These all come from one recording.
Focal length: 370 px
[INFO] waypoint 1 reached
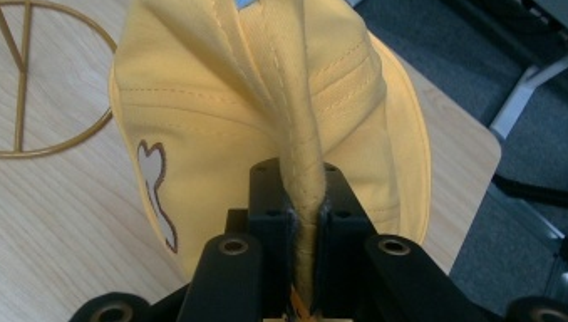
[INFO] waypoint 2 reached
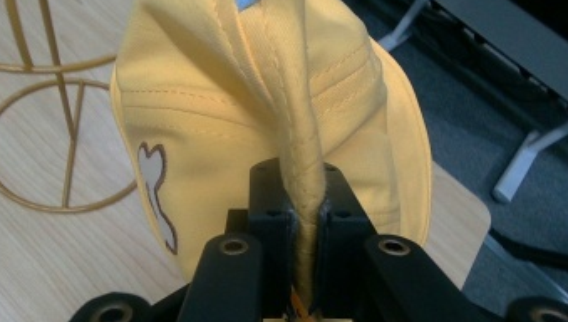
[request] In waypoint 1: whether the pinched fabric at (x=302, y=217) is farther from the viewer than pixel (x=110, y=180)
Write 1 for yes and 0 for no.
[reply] 0
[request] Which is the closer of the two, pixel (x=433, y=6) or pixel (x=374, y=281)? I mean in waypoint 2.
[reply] Pixel (x=374, y=281) is in front.
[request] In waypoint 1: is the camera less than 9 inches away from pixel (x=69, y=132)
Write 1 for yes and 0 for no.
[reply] 0
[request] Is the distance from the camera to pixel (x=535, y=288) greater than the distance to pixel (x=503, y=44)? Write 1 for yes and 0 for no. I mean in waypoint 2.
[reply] 0
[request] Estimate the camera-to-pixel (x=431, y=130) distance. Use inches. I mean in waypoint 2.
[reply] Around 58.4 inches.
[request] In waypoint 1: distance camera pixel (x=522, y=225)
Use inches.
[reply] I'd estimate 49.6 inches.
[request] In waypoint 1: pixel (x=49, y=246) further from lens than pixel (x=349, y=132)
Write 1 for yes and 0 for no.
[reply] 1
